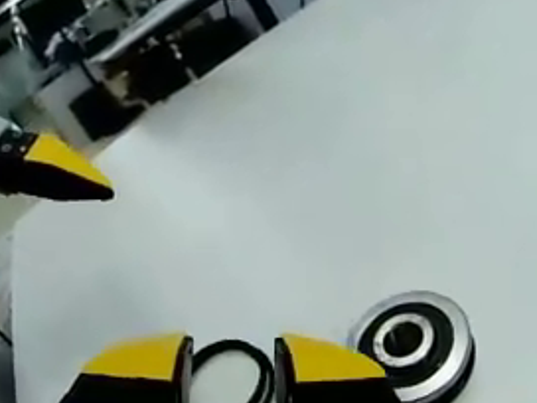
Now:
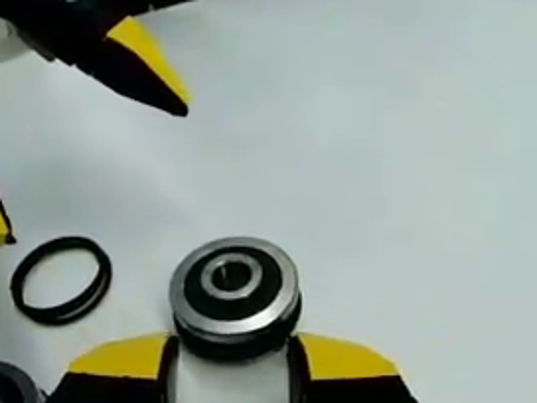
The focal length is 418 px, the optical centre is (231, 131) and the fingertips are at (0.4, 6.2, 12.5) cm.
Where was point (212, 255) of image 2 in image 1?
[380, 320]
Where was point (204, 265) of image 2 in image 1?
[374, 333]
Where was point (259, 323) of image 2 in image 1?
[440, 382]
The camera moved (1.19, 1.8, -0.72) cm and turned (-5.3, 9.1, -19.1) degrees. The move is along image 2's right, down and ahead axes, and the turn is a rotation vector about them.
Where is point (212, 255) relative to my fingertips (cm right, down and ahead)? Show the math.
Same point in image 1: (380, 320)
Lens distortion: too large to triangulate
Estimated depth ≈ 13.6 cm
Right of the camera ≈ -0.7 cm
Down from the camera ≈ 4.2 cm
Offset = (right, down, depth) - fingertips = (-0.7, 4.2, 13.6) - (0.4, 6.2, 12.5) = (-1.1, -2.0, 1.1) cm
Between the fingers? no
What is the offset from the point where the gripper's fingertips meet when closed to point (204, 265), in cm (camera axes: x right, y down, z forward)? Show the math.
Same point in image 1: (374, 333)
Lens distortion: too large to triangulate
Estimated depth ≈ 13.2 cm
Right of the camera ≈ -0.9 cm
Down from the camera ≈ 4.4 cm
Offset = (right, down, depth) - fingertips = (-0.9, 4.4, 13.2) - (0.4, 6.2, 12.5) = (-1.3, -1.8, 0.7) cm
Between the fingers? maybe
